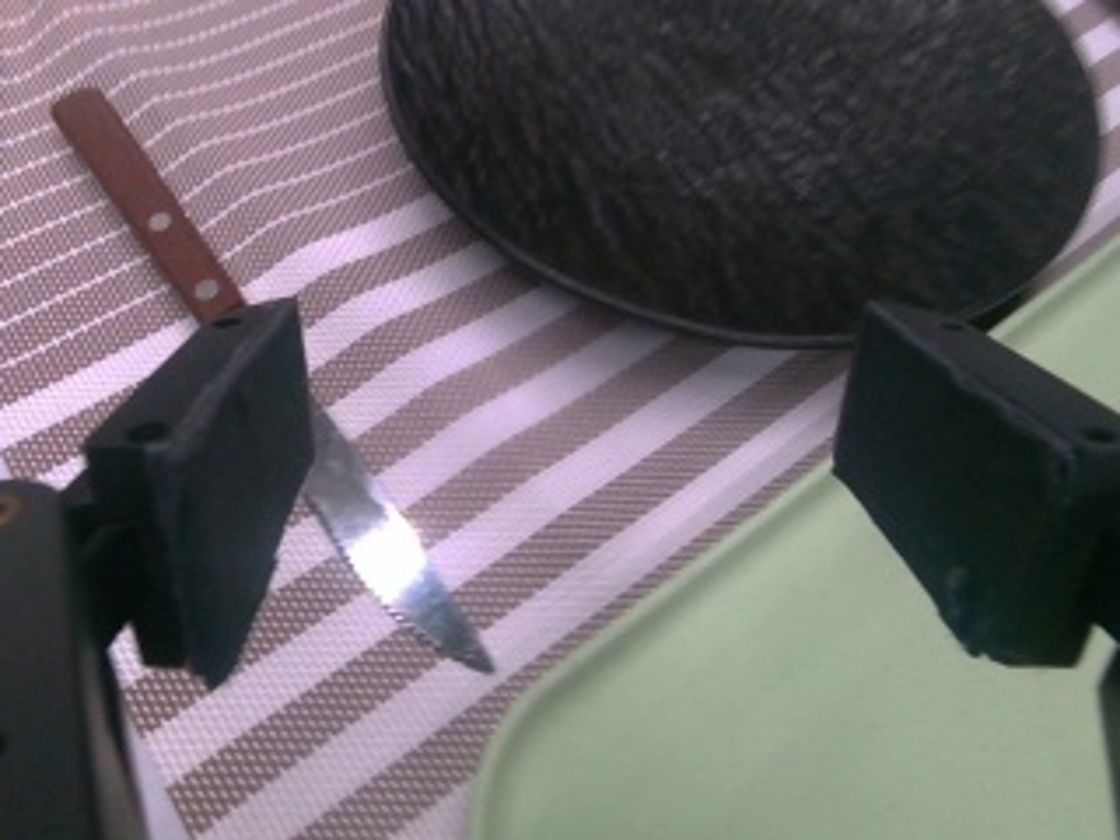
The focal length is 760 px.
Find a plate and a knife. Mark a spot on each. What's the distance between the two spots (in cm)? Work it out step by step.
Plate: at (740, 148), depth: about 21.6 cm
Knife: at (376, 540), depth: about 17.4 cm
Difference across the image: about 14.1 cm
Depth difference = 21.6 - 17.4 = 4.2 cm
Straight-line distance = sqrt(difference across the image^2 + depth difference^2) = sqrt(14.1^2 + 4.2^2) = 14.7 cm
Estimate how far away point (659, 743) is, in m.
0.15
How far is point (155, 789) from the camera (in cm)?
15.0
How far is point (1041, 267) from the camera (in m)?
0.19
